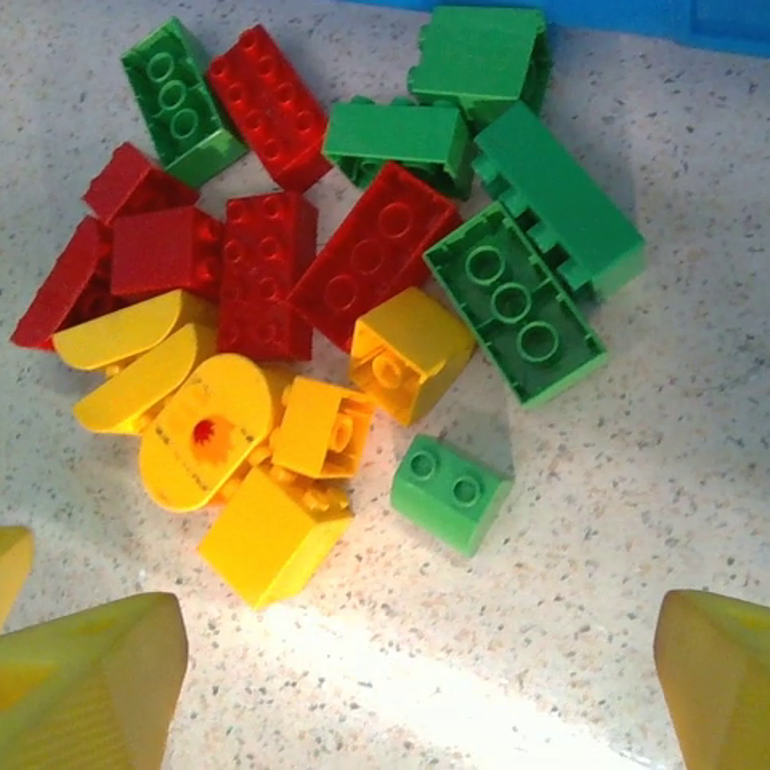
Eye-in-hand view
If a divider were set up midway between the small green lego at pixel (584, 236) and the small green brick at pixel (451, 496), which compartment would the small green brick at pixel (451, 496) end up in, from the camera's view: left or right? -> left
Scanning the picture left to right like English text, which would you reach first, the small green brick at pixel (451, 496) or the small green lego at pixel (584, 236)? -> the small green brick
Suppose a half-photo thumbnail must exclude the studded green brick at pixel (530, 329). Which half, left or right, should it show? -> left
